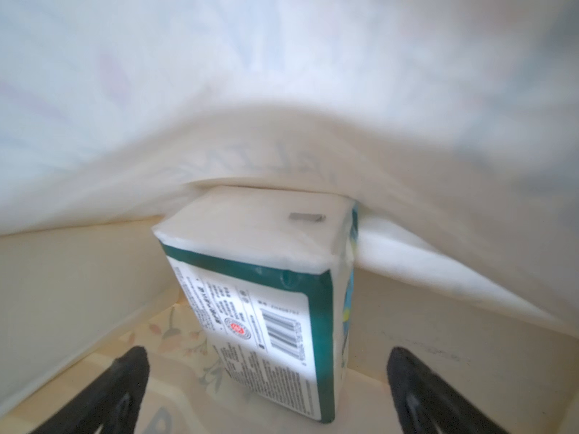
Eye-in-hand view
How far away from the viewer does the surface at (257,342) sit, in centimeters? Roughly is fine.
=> 13 centimeters
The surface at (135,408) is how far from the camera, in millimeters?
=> 81 millimeters
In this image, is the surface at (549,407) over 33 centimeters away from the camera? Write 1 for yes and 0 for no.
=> 0
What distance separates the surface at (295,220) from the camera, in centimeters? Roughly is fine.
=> 10 centimeters
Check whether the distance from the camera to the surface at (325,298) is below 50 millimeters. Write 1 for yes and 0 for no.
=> 0
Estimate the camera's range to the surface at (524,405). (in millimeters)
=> 171 millimeters
